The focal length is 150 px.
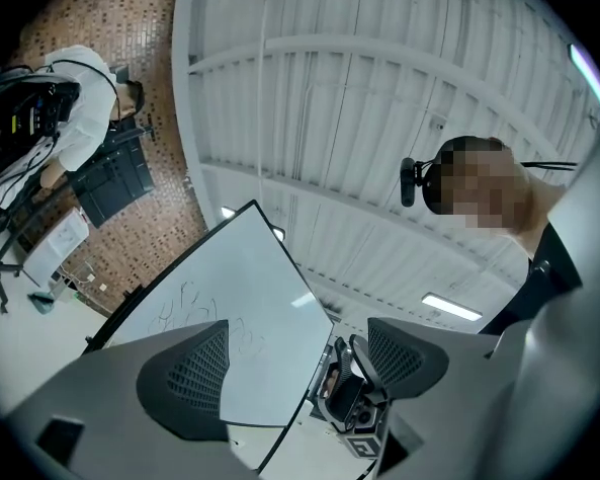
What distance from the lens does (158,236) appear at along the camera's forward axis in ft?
6.580

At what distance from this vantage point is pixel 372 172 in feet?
4.940

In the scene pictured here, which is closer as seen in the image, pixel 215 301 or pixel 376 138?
pixel 215 301

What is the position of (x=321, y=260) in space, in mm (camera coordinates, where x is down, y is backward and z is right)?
(377, -2732, 386)

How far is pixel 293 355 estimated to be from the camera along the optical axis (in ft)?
2.753

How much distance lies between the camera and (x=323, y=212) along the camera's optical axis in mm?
2114

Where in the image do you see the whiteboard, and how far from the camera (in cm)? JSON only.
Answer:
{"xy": [232, 302], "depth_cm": 58.8}

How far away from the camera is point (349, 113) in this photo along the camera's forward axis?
1256 mm

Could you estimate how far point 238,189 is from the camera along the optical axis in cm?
227.3

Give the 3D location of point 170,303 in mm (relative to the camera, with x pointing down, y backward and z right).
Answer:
(207, -393, -431)

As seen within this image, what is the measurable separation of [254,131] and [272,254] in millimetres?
1942

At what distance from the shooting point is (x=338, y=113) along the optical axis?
1304 mm

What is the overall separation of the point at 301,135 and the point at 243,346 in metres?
2.046

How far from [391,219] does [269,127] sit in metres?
1.903

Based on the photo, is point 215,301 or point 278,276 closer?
point 215,301

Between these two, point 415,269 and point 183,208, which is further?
point 183,208

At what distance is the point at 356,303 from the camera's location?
9.618ft

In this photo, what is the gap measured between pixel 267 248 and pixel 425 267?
7.318 feet
